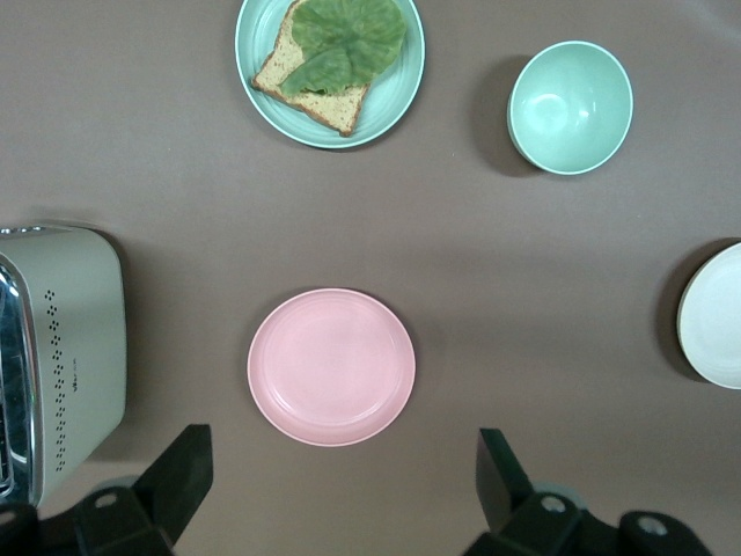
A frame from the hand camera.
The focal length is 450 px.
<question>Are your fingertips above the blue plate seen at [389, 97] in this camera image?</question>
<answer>No.</answer>
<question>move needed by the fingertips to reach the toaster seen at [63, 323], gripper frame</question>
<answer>The hand-frame displacement from the fingertips to the toaster is 26.4 centimetres left, 0.6 centimetres up and 22.8 centimetres forward.</answer>
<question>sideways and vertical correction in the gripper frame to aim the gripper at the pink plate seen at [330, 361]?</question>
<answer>The alignment correction needed for the pink plate seen at [330, 361] in the gripper frame is 4.4 centimetres left and 6.9 centimetres down.</answer>
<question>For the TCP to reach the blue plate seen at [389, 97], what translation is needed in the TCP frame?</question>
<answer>The fingertips will meet the blue plate seen at [389, 97] after a gripper-frame move of 2.7 centimetres right, 23.6 centimetres up and 35.1 centimetres forward.</answer>
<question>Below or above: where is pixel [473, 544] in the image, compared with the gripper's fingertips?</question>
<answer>Pixel [473, 544] appears below the gripper's fingertips in the image.</answer>
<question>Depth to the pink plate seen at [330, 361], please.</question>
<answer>In camera coordinates, the pink plate seen at [330, 361] has a depth of 55.5 centimetres.</answer>
